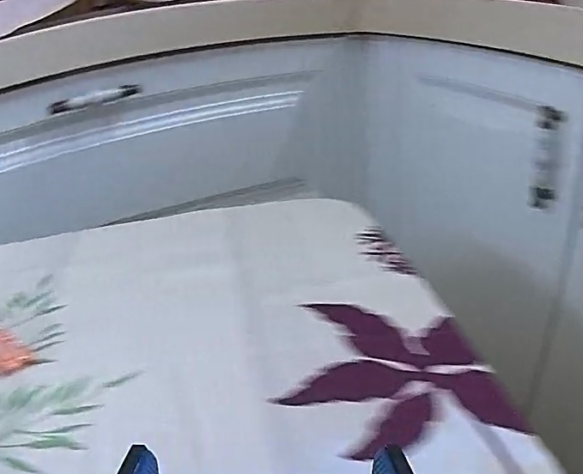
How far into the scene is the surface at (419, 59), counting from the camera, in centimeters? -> I'd say 70.1 cm.
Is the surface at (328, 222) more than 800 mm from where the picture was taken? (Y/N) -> N
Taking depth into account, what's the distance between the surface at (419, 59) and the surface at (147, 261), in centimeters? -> Around 51.3 cm.
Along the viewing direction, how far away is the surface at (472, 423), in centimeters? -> Roughly 20.8 cm from the viewpoint.
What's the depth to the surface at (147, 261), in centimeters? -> 36.4 cm.
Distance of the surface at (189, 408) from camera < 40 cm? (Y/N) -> Y
